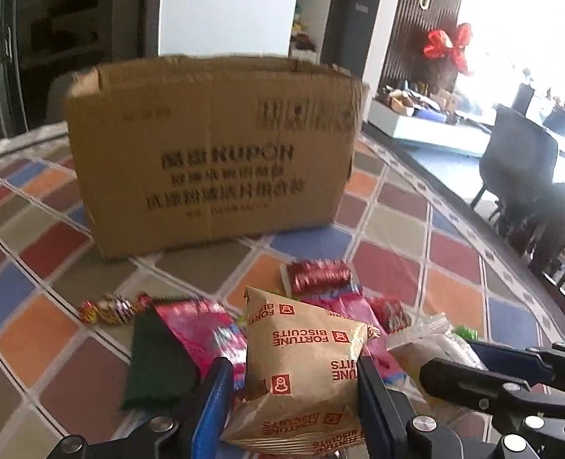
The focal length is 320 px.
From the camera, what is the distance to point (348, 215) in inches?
13.73

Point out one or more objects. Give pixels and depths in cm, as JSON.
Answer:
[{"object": "cardboard box", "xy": [213, 151], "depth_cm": 22.6}, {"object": "dark green packet", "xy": [157, 362], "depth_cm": 17.7}]

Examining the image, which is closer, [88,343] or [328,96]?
[88,343]

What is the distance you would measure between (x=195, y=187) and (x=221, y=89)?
7.9cm

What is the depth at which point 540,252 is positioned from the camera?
0.480 meters

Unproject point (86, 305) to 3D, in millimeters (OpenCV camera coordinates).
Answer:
(-149, 51, 201)

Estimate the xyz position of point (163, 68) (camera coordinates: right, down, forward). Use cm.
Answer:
(-12.4, -17.6, 29.0)

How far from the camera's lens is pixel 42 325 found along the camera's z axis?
7.58 inches

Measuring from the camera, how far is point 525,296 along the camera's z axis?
0.282 m

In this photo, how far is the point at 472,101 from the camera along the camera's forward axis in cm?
261.3

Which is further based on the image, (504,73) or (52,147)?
(504,73)

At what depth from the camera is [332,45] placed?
3.129m

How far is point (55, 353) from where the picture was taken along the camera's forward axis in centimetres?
17.6

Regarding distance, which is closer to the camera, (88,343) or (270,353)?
(270,353)

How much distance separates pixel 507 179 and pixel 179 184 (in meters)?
1.431

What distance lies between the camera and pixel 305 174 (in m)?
0.268

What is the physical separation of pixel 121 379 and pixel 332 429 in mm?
147

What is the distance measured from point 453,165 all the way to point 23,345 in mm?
3068
